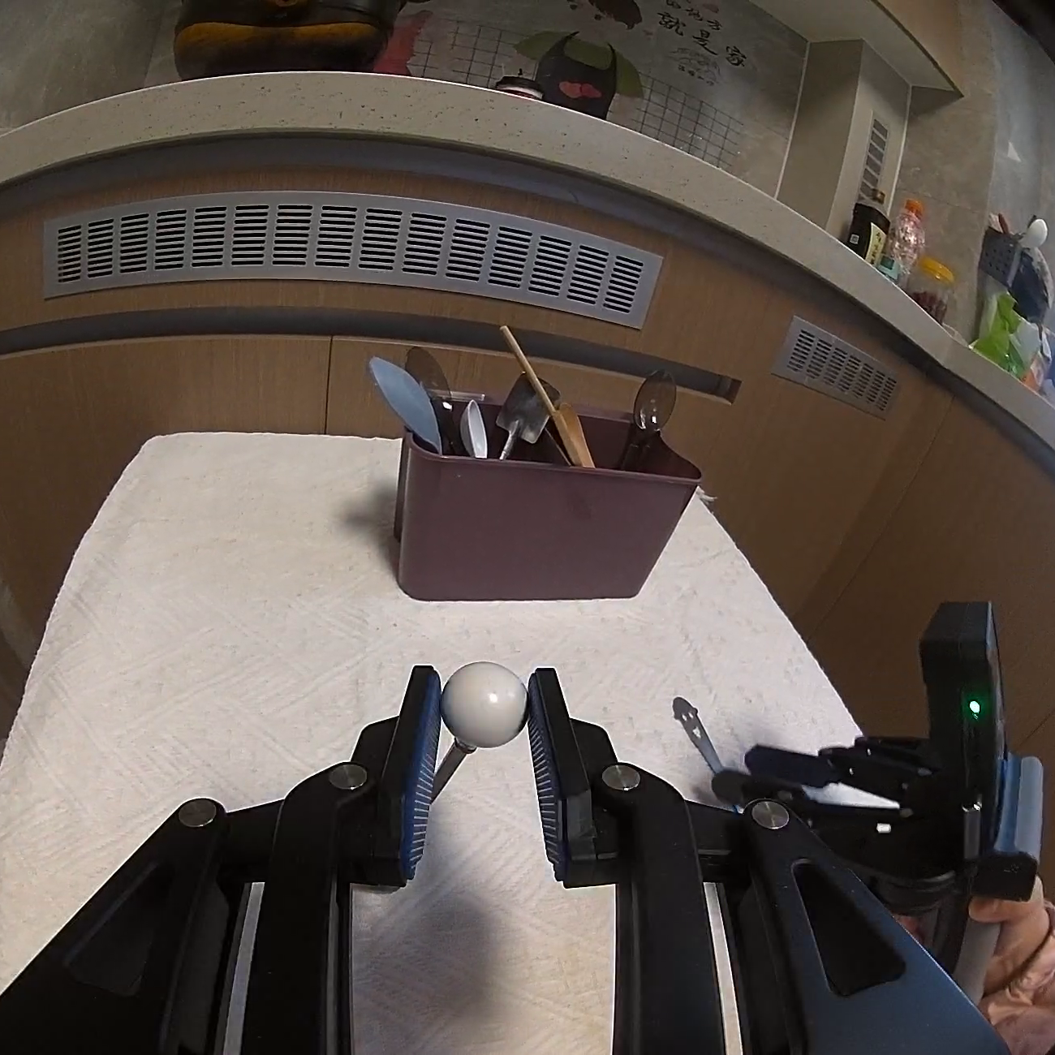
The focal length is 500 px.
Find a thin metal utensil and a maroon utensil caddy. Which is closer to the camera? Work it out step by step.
Thin metal utensil: pixel (483, 702), depth ≈ 11.0 cm
Maroon utensil caddy: pixel (520, 528), depth ≈ 28.7 cm
Compare the depths: 11.0 < 28.7
Closer to the camera: thin metal utensil
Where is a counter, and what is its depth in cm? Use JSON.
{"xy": [811, 234], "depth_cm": 35.8}
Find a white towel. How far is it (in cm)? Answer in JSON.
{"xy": [219, 616], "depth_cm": 26.3}
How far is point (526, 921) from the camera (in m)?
0.17
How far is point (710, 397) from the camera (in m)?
0.51
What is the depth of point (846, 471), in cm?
61.9
